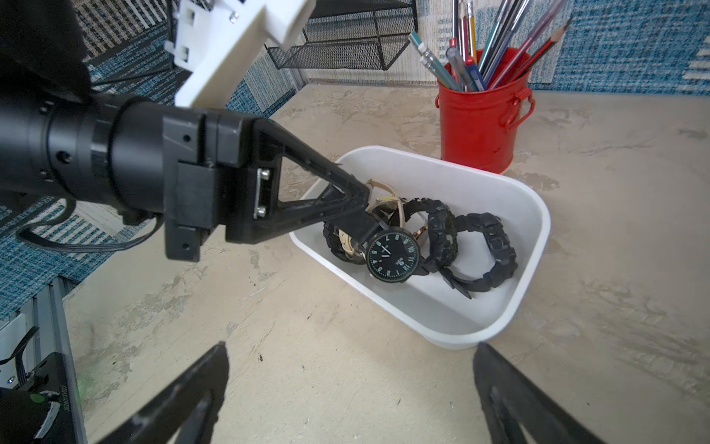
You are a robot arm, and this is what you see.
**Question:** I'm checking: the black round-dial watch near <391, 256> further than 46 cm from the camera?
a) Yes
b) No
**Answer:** b

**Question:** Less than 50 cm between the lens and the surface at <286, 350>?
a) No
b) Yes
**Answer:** b

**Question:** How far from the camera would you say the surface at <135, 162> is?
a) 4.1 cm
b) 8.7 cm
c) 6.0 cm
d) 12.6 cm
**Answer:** d

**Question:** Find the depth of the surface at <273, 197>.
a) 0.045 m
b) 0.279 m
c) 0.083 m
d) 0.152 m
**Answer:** d

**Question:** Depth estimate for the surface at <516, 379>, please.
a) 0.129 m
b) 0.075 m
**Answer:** b

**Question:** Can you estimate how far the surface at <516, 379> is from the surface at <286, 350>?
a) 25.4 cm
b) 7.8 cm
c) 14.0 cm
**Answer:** a

